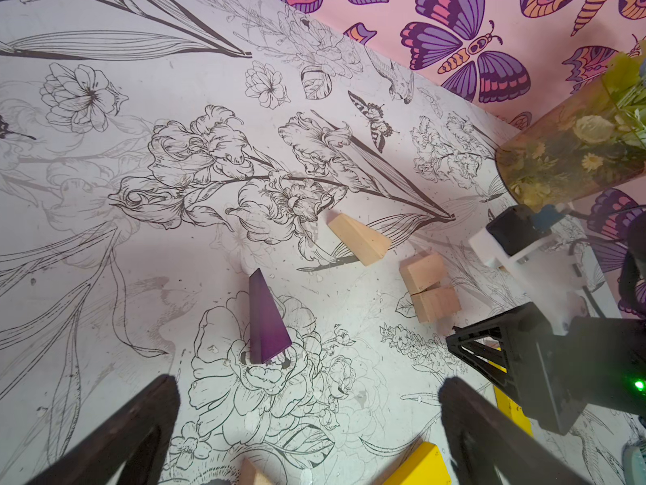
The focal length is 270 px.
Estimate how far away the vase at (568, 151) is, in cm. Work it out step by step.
Physical size ≈ 14.7 cm
Opposite edges: (546, 114), (593, 193)
Apparent size = √((593 − 546)² + (193 − 114)²) = 92 px
Depth = focal length × physical size / apparent size = 270 × 14.7 / 92 = 43.1 cm
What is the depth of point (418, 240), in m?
0.349
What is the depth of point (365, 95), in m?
0.408
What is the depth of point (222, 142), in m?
0.266
